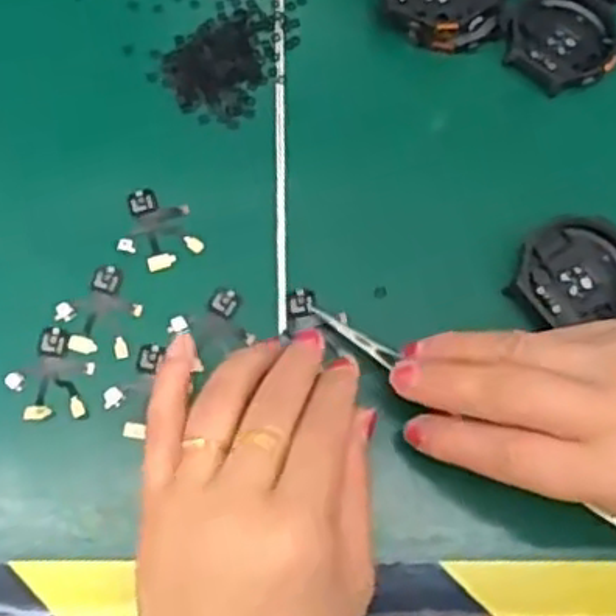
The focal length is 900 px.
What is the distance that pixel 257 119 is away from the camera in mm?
385

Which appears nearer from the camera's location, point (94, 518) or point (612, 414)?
point (612, 414)

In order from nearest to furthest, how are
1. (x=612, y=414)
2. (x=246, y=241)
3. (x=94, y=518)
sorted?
(x=612, y=414) < (x=94, y=518) < (x=246, y=241)

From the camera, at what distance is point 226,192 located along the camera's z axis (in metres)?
0.37

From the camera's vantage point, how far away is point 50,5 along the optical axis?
15.72 inches

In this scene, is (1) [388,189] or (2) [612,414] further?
(1) [388,189]

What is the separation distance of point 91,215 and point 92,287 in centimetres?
3.1

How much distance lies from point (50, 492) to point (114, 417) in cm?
3.4

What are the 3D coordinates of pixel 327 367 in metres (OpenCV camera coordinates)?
(0.007, 0.021, 0.332)

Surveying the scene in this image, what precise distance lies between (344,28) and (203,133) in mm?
84

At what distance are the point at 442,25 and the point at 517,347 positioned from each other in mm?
156

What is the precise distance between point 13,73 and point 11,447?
164mm

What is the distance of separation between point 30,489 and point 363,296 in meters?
0.14

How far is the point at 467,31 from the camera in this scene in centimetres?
39.0

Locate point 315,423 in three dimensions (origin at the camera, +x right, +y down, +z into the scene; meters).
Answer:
(0.002, 0.038, 0.309)

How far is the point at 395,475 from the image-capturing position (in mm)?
352

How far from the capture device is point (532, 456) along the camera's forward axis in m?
0.30

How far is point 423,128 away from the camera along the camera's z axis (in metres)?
0.39

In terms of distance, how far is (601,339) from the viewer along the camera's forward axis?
30.2cm

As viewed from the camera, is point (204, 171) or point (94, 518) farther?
point (204, 171)

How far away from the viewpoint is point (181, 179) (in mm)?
375

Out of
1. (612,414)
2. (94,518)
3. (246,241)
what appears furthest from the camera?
(246,241)

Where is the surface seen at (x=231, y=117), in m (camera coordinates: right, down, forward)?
(-0.034, -0.083, 0.384)
